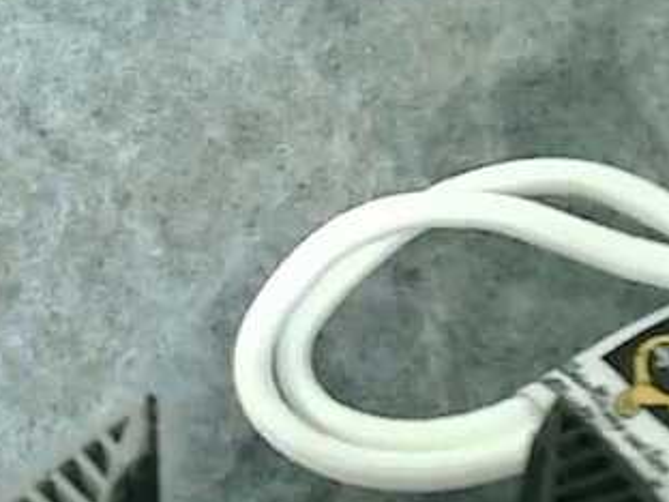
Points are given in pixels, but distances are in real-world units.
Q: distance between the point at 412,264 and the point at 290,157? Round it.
The distance separating the point at 412,264 and the point at 290,157 is roughly 3 cm.
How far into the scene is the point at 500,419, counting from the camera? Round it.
The estimated depth of the point at 500,419 from the camera is 15 cm.
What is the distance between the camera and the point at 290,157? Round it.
The point at 290,157 is at a depth of 18 cm.
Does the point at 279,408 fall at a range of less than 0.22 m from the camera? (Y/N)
Y
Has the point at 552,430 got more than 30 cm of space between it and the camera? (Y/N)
N
